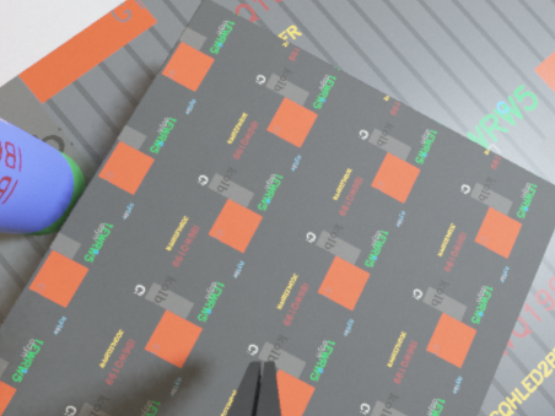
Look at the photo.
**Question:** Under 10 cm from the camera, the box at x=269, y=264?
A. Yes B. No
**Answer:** B

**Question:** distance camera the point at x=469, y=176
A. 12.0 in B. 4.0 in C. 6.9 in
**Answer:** C

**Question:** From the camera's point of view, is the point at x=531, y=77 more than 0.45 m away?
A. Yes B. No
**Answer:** B

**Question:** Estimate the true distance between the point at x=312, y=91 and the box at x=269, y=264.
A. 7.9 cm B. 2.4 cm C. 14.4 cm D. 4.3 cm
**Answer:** A

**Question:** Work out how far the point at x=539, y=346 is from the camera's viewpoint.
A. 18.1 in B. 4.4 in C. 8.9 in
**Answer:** C

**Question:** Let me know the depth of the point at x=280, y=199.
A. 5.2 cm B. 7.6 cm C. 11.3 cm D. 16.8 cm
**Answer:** D

